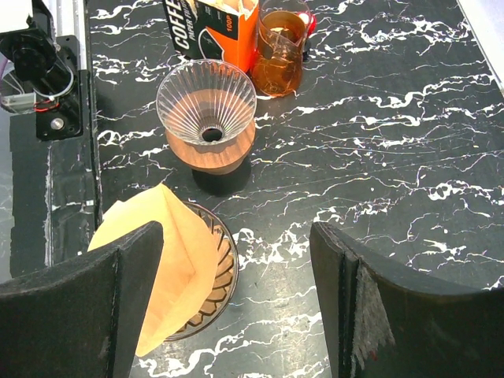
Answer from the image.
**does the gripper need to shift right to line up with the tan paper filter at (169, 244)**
No

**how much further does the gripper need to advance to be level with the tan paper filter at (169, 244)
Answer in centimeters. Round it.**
6

